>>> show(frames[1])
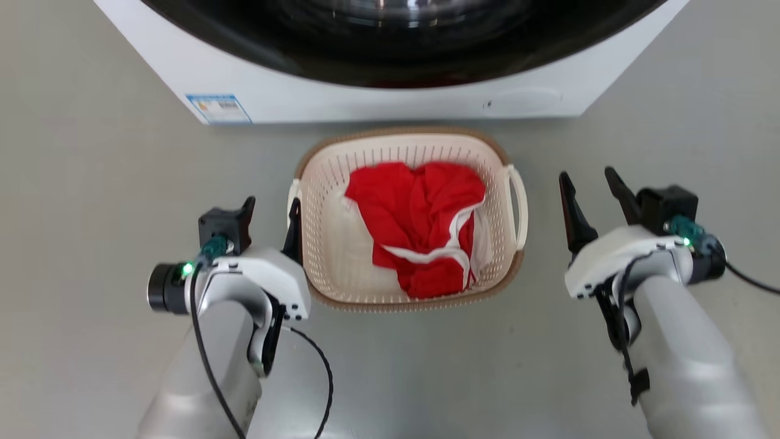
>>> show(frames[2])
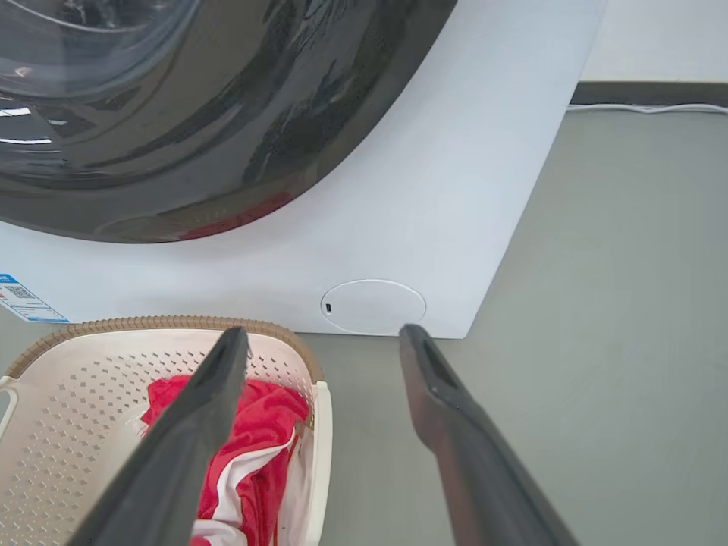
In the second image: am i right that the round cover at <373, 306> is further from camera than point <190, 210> yes
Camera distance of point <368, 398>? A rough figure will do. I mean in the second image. about 430 mm
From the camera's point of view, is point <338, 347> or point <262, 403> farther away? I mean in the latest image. point <338, 347>
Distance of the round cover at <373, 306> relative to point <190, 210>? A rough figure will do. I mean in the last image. about 211 mm
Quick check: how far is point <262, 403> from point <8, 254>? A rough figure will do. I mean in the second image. about 298 mm
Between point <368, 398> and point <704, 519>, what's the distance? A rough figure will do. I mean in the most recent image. about 328 mm
